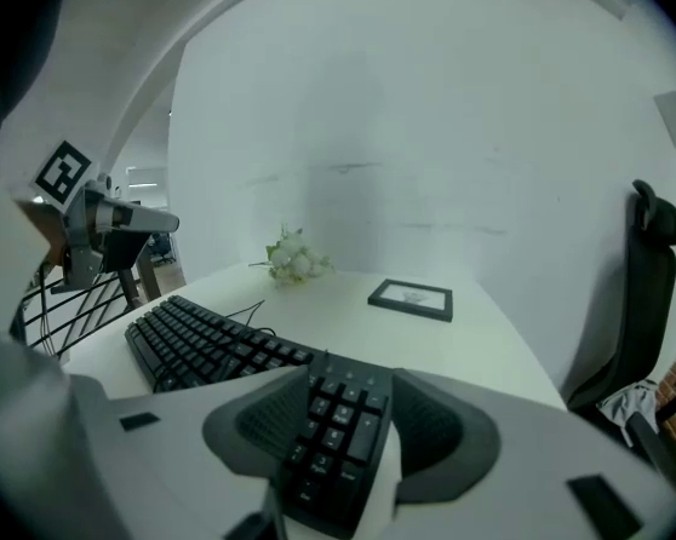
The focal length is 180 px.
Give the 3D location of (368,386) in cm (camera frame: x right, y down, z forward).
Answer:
(2.7, 10.5, 14.4)

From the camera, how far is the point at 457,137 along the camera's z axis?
33.6 centimetres

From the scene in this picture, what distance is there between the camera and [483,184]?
0.346 meters

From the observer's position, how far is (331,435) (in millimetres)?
103

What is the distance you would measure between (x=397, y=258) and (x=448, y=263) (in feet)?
0.444

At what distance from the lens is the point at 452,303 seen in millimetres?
302

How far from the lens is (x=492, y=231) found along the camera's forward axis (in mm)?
366

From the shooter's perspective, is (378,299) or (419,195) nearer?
(378,299)

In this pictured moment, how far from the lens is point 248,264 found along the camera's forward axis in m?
0.637

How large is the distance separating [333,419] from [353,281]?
0.351 metres

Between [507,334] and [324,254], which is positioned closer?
[507,334]

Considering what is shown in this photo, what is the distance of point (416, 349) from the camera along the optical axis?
22.1 cm

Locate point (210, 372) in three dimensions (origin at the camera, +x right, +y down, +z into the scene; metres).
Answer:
(-0.132, 0.103, 0.152)

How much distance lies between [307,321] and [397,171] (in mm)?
405

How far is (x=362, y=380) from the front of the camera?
150 millimetres

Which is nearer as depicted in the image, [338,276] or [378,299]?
[378,299]

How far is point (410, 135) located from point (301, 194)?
0.337 meters

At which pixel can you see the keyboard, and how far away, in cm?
(201, 337), 20.7 cm
